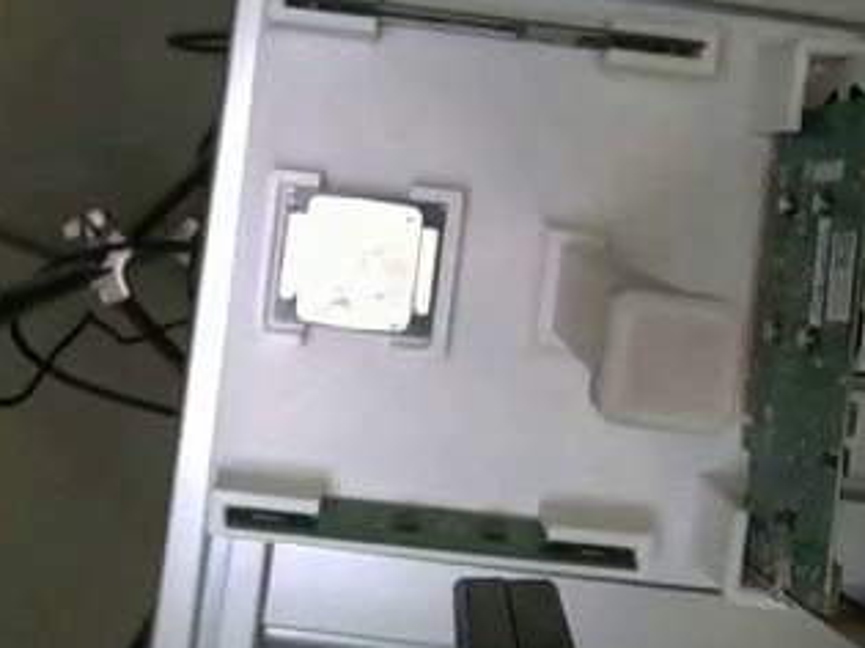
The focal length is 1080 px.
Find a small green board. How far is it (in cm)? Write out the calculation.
Pixel: (822, 166)
Opposite edges: (782, 590), (830, 104)
Apparent size = √((830 − 782)² + (590 − 104)²) = 488 px
True size ≈ 14.6 cm
Depth = focal length × true size ÷ apparent size = 1080 × 14.6 ÷ 488 = 32.3 cm
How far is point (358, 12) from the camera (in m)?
0.342
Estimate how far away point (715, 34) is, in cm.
34.6
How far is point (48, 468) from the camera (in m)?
1.230
